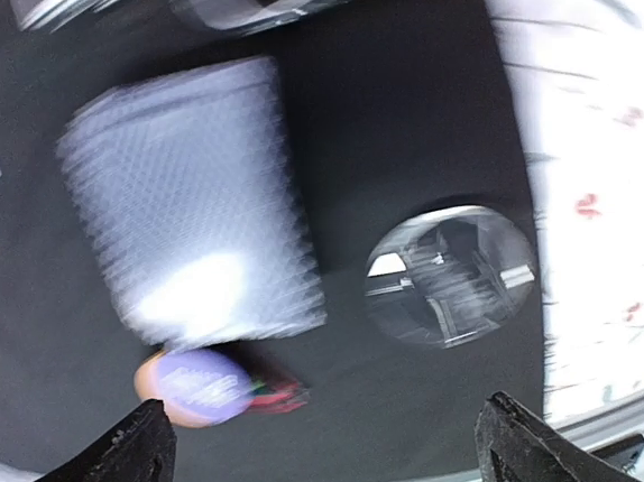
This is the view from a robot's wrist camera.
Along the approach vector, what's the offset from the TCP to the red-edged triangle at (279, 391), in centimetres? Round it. 6 cm
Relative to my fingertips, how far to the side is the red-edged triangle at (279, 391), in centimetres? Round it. 2 cm to the left
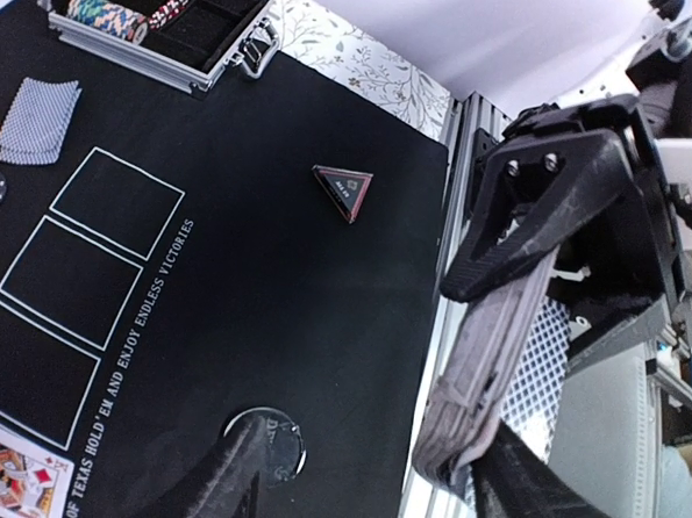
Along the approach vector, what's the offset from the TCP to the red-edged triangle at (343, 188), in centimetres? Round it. 31 cm
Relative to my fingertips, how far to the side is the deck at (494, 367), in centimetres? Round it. 3 cm to the right
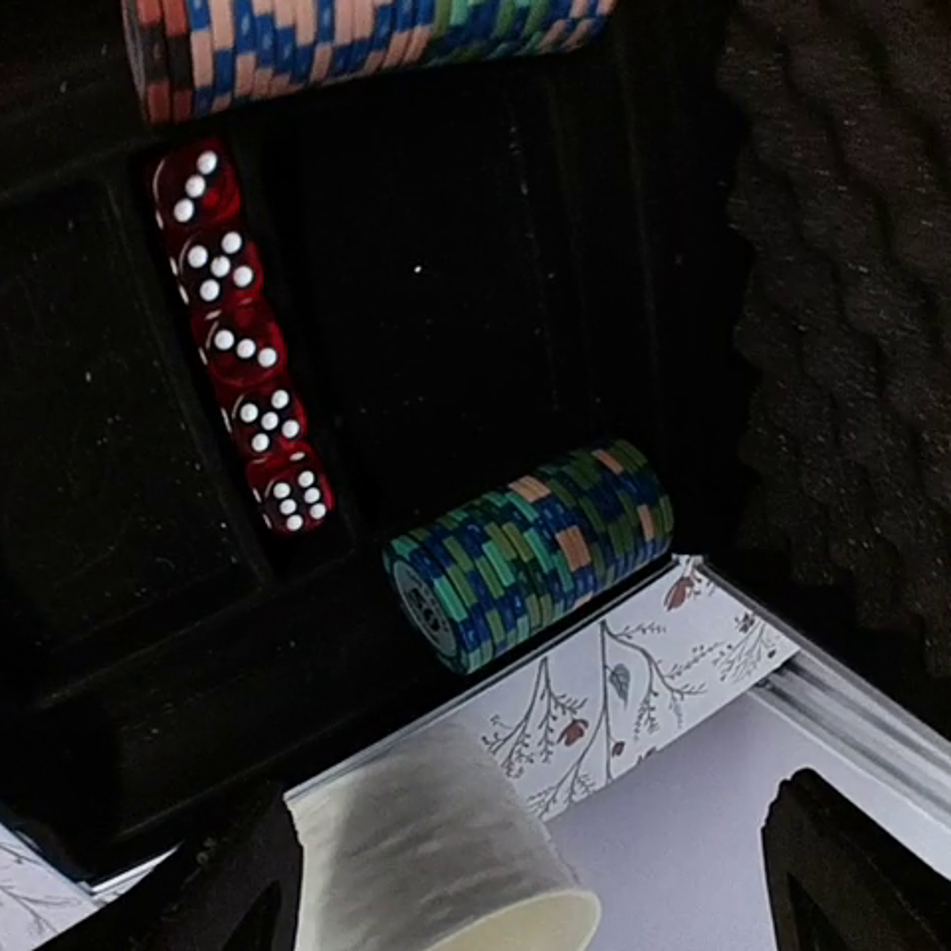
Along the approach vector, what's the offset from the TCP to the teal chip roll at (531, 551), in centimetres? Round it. 7 cm
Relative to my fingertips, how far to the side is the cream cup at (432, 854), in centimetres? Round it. 2 cm to the left
